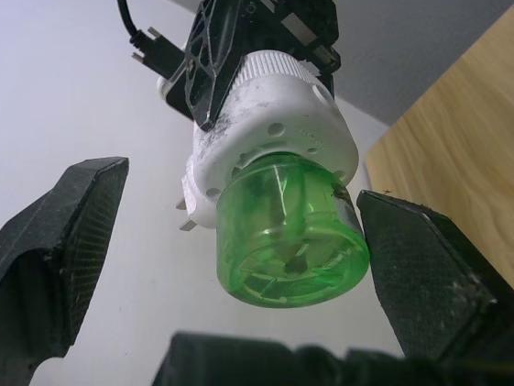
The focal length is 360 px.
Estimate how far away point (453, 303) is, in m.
0.07
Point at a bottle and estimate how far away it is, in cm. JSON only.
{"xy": [290, 245], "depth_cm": 9.4}
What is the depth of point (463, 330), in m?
0.06
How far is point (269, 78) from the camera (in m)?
0.11
